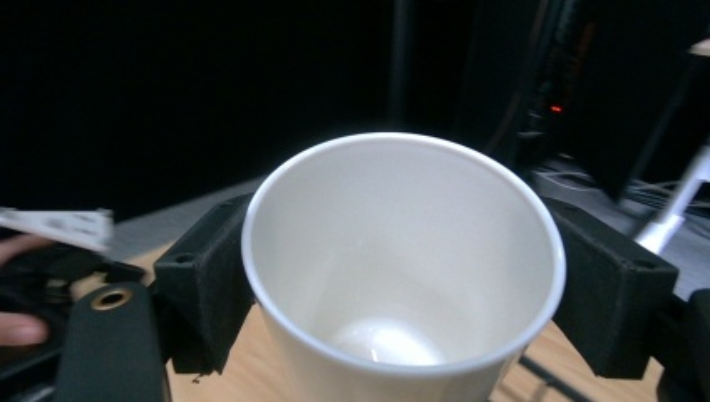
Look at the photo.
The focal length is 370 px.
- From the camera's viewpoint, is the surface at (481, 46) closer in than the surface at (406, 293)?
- no
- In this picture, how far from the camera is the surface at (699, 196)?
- 62.6in
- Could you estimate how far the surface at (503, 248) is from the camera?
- 3.7in
